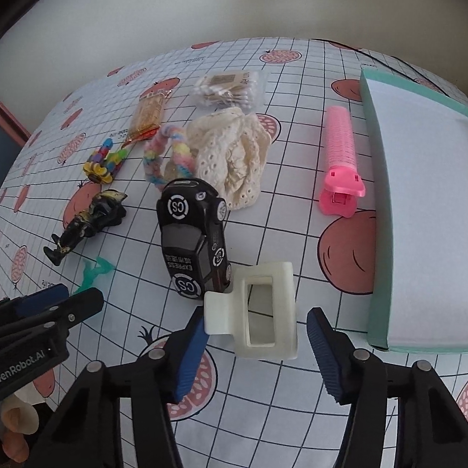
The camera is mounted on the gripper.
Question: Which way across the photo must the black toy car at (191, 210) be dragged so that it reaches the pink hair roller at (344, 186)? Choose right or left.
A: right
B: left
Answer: A: right

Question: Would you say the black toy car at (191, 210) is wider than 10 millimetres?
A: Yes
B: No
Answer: A: Yes

